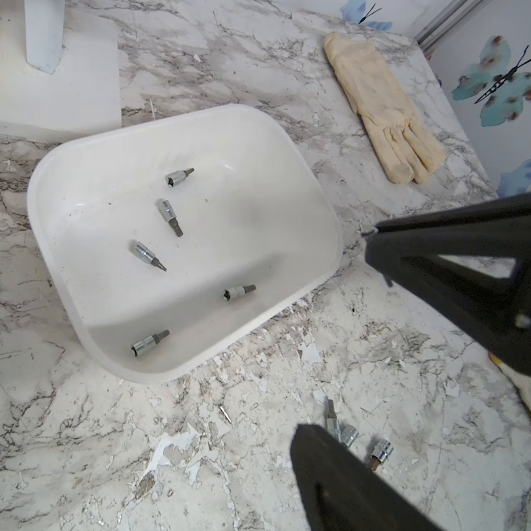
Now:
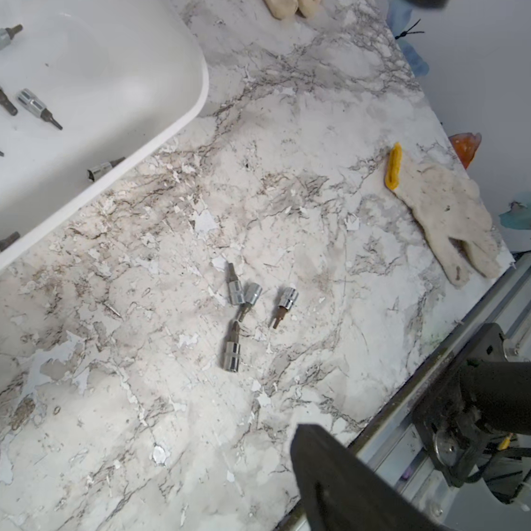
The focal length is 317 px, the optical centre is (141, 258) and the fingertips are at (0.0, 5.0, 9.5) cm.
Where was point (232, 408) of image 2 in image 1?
out of view
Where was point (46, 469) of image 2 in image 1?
out of view
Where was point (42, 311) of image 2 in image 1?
[172, 400]
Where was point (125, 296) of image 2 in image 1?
[236, 405]
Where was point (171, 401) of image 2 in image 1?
[262, 519]
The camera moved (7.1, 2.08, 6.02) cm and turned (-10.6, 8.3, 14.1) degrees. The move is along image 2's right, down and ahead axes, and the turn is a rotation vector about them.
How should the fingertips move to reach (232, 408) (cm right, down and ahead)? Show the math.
Same point in image 1: out of view, so can't triangulate
Estimated depth: about 24.0 cm
Right of the camera: about 6.8 cm
Down from the camera: about 10.6 cm
From the fingertips = (right, down, depth) - fingertips = (6.8, 10.6, 24.0) - (0.0, 5.0, 9.5) = (6.8, 5.6, 14.5) cm
Would closing now pinch that exact spot? no
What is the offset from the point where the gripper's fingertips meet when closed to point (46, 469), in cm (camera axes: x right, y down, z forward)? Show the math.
Same point in image 1: out of view, so can't triangulate
Estimated depth: about 18.8 cm
Right of the camera: about -5.7 cm
Down from the camera: about 11.7 cm
From the fingertips = (right, down, depth) - fingertips = (-5.7, 11.7, 18.8) - (0.0, 5.0, 9.5) = (-5.7, 6.7, 9.3) cm
Would closing now pinch that exact spot? no
